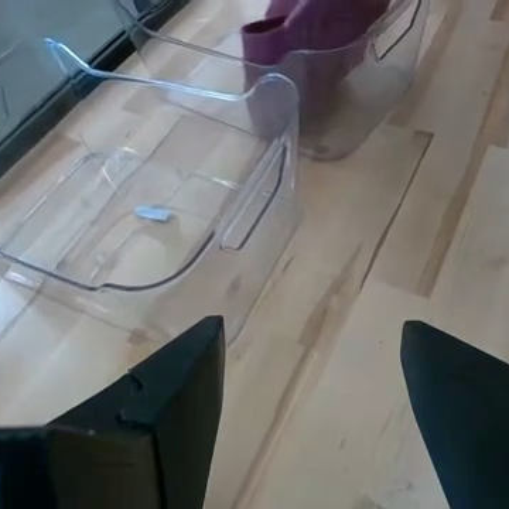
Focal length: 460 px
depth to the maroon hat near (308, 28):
12.5 inches
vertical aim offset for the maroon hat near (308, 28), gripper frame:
up by 3.8 inches
